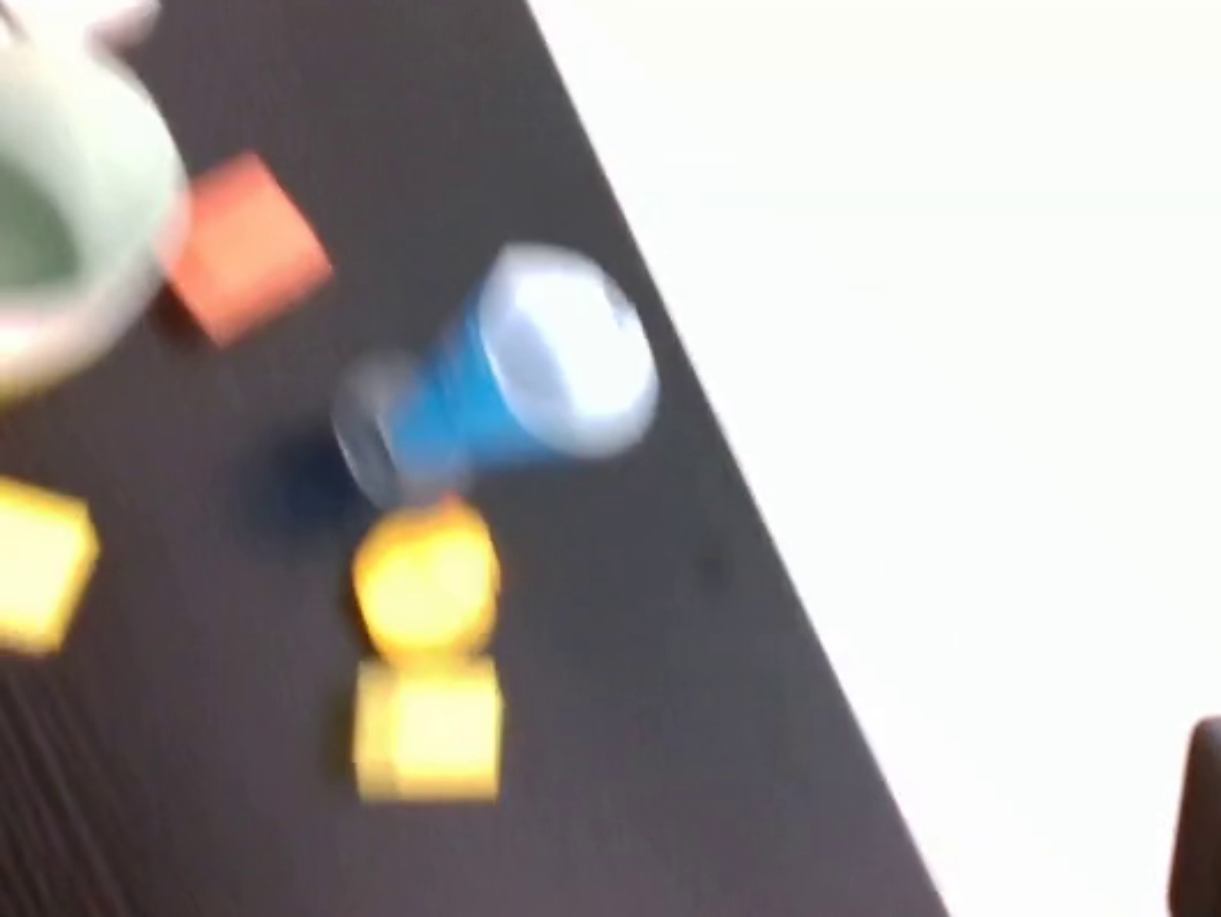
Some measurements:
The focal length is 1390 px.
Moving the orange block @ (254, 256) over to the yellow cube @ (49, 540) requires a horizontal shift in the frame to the left.
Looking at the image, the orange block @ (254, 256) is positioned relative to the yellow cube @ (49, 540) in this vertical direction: up.
